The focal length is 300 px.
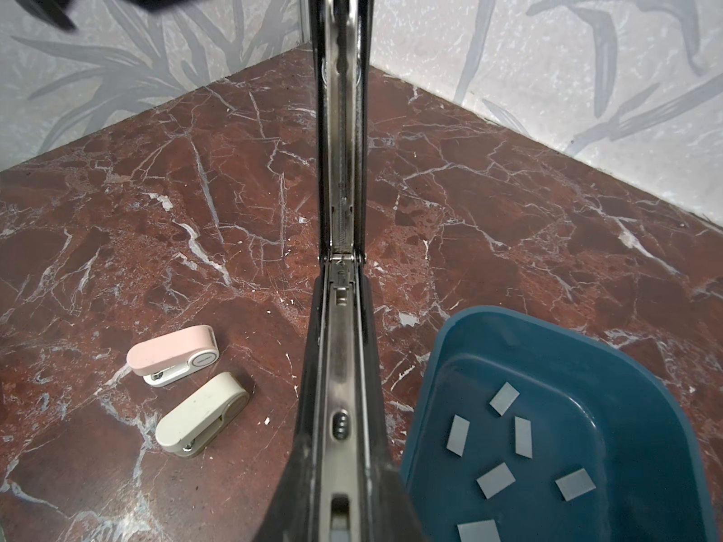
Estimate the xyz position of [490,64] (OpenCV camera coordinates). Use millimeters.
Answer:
(207, -316, 520)

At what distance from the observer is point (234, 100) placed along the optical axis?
0.524m

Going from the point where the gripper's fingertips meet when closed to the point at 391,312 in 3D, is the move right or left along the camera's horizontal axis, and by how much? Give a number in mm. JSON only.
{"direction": "right", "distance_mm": 38}

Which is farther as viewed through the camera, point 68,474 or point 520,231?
point 520,231

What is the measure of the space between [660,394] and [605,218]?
25.7 centimetres

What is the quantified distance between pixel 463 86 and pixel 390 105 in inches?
5.48

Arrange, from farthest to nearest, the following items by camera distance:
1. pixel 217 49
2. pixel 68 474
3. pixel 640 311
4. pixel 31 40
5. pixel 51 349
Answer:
pixel 217 49 → pixel 31 40 → pixel 640 311 → pixel 51 349 → pixel 68 474

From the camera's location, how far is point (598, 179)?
1.493ft

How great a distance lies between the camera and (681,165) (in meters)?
0.442

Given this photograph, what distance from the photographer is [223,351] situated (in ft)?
0.924

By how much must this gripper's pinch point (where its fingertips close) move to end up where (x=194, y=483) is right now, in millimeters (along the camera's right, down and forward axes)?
(-120, 103, 130)

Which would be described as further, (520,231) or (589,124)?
(589,124)

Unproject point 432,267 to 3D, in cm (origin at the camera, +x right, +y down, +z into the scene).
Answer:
(7.8, -0.3, 35.3)

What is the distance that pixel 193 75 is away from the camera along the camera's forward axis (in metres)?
0.581

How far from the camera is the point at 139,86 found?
0.522 metres

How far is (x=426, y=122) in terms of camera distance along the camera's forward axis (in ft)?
1.684

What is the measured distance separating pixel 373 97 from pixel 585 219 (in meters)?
0.374

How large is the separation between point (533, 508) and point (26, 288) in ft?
1.685

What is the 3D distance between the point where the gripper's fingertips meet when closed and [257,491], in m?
0.184

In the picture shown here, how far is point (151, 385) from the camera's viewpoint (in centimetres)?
25.8

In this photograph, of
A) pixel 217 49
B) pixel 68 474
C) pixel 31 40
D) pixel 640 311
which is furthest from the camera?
pixel 217 49

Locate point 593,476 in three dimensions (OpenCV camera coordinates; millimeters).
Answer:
(175, 147, 247)

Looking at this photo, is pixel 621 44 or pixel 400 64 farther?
pixel 400 64

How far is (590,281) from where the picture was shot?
0.358m

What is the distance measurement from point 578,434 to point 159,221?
1.566ft

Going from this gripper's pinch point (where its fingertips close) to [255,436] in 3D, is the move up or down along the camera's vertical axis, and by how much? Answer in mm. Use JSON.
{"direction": "down", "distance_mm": 77}

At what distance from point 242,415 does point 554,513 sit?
0.809 feet
